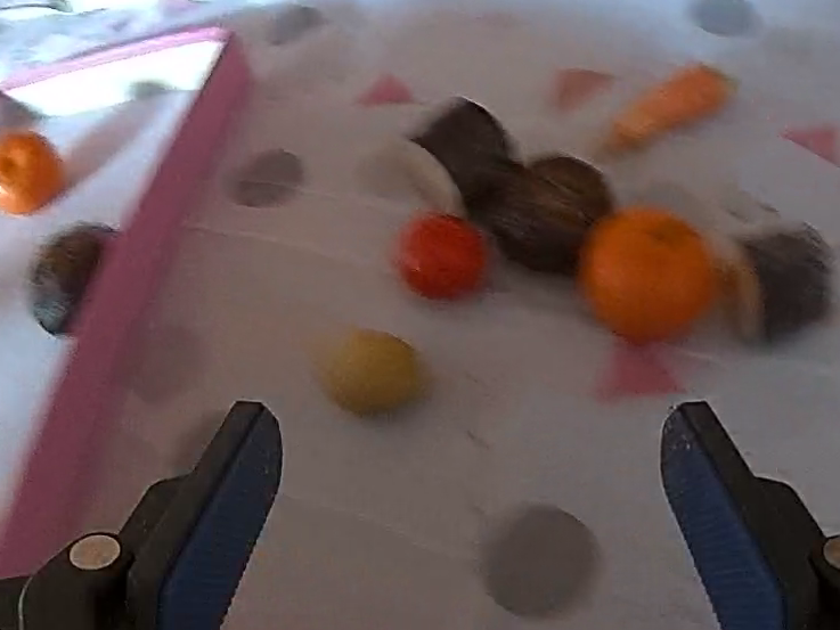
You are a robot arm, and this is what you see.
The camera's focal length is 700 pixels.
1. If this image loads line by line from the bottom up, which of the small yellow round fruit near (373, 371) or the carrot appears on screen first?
The small yellow round fruit
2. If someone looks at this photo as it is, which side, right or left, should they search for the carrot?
Right
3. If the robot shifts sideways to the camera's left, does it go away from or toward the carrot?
Away from
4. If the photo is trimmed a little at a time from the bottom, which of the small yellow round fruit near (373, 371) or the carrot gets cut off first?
The small yellow round fruit
